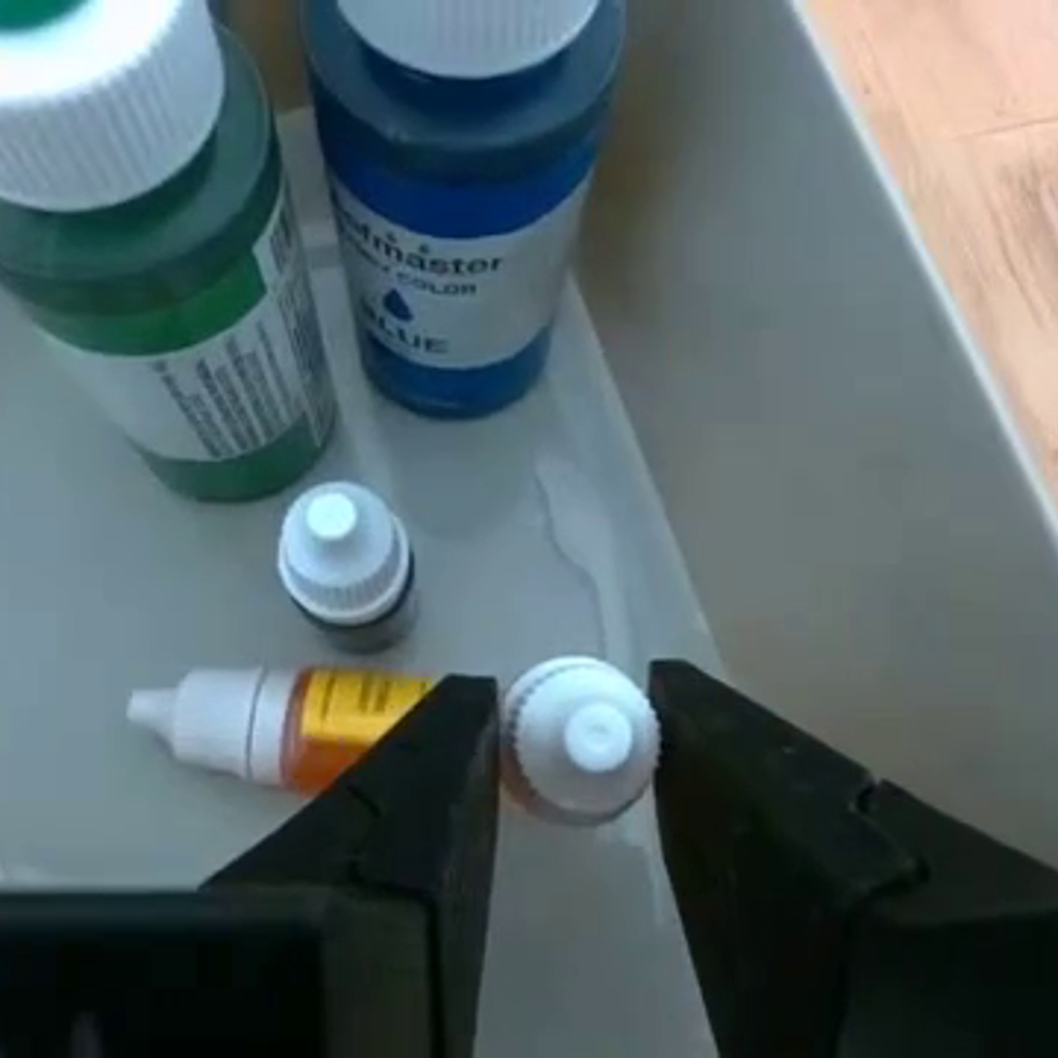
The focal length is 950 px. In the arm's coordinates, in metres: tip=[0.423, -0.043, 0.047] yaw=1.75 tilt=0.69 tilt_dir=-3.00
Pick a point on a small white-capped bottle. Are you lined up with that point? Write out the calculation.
Small white-capped bottle: at (577, 736)
Spot straight below the gripper: (576, 694)
Offset right in the picture ≈ -0.002 m
Offset up in the picture ≈ -0.007 m
Picture right, in the arm's axes = (cos(yaw), sin(yaw)) = (cos(1.75), sin(1.75)) = (-0.178, 0.984)
Picture up, in the arm's axes = (-sin(yaw), cos(yaw)) = (-0.984, -0.178)
Move = offset right × picture right + offset up × picture up = -0.002 × (-0.178, 0.984) + (-0.007) × (-0.984, -0.178) = (0.007, -0.001) m
New position = tip + move = (0.423, -0.043) + (0.007, -0.001) = (0.430, -0.044) m
Distance to move = √(0.007² + (-0.001)²) = 0.007 m
Lined up (within 0.02 m)? 0.007 < 0.02, so yes
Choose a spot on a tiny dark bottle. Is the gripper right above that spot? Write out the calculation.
Tiny dark bottle: at (342, 559)
Spot straight below the gripper: (576, 694)
Offset right in the picture ≈ -0.028 m
Offset up in the picture ≈ 0.017 m
Picture right, in the arm's axes = (cos(yaw), sin(yaw)) = (cos(1.75), sin(1.75)) = (-0.178, 0.984)
Picture up, in the arm's axes = (-sin(yaw), cos(yaw)) = (-0.984, -0.178)
Move = offset right × picture right + offset up × picture up = -0.028 × (-0.178, 0.984) + 0.017 × (-0.984, -0.178) = (-0.012, -0.031) m
New position = tip + move = (0.423, -0.043) + (-0.012, -0.031) = (0.411, -0.074) m
Distance to move = √((-0.012)² + (-0.031)²) = 0.033 m
Lined up (within 0.02 m)? 0.033 ≥ 0.02, so no
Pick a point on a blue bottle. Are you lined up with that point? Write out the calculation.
Blue bottle: at (456, 177)
Spot straight below the gripper: (576, 694)
Offset right in the picture ≈ -0.014 m
Offset up in the picture ≈ 0.049 m
Picture right, in the arm's axes = (cos(yaw), sin(yaw)) = (cos(1.75), sin(1.75)) = (-0.178, 0.984)
Picture up, in the arm's axes = (-sin(yaw), cos(yaw)) = (-0.984, -0.178)
Move = offset right × picture right + offset up × picture up = -0.014 × (-0.178, 0.984) + 0.049 × (-0.984, -0.178) = (-0.046, -0.022) m
New position = tip + move = (0.423, -0.043) + (-0.046, -0.022) = (0.377, -0.065) m
Distance to move = √((-0.046)² + (-0.022)²) = 0.051 m
Lined up (within 0.02 m)? 0.051 ≥ 0.02, so no
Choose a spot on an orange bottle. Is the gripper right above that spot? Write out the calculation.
Orange bottle: at (274, 724)
Spot straight below the gripper: (576, 694)
Offset right in the picture ≈ -0.041 m
Offset up in the picture ≈ 0.000 m
Picture right, in the arm's axes = (cos(yaw), sin(yaw)) = (cos(1.75), sin(1.75)) = (-0.178, 0.984)
Picture up, in the arm's axes = (-sin(yaw), cos(yaw)) = (-0.984, -0.178)
Move = offset right × picture right + offset up × picture up = -0.041 × (-0.178, 0.984) + 0.000 × (-0.984, -0.178) = (0.007, -0.040) m
New position = tip + move = (0.423, -0.043) + (0.007, -0.040) = (0.430, -0.083) m
Distance to move = √(0.007² + (-0.040)²) = 0.041 m
Lined up (within 0.02 m)? 0.041 ≥ 0.02, so no
